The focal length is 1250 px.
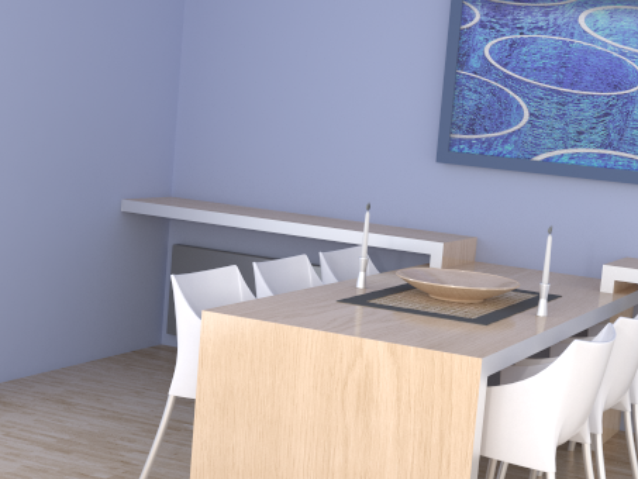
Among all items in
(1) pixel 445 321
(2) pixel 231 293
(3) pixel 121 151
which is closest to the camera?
(1) pixel 445 321

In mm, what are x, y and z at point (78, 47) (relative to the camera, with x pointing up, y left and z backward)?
(933, 1165, -6174)

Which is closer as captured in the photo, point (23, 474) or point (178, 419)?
point (23, 474)

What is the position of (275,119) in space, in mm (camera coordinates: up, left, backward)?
(643, 230, -6715)

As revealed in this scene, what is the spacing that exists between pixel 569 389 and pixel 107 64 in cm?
342

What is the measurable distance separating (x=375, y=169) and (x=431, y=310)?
1985 mm

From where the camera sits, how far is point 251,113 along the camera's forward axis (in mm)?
6781

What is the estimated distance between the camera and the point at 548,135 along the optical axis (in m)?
5.96

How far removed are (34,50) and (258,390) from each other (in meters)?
2.49

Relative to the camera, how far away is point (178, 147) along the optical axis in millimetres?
7008

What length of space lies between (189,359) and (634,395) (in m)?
1.79

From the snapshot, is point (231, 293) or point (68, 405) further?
point (68, 405)

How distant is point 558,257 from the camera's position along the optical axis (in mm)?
6043

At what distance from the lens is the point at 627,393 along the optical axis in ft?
15.5

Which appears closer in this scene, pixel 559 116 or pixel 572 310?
pixel 572 310

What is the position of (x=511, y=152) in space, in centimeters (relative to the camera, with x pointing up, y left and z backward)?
(42, -94, -605)

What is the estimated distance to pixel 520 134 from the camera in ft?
19.8

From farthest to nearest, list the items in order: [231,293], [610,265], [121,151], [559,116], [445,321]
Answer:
[121,151] → [559,116] → [610,265] → [231,293] → [445,321]

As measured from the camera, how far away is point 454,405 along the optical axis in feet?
12.5

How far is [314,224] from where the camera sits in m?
6.17

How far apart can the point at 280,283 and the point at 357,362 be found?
133cm

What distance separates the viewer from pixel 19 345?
606 cm

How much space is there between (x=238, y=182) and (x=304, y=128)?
498mm
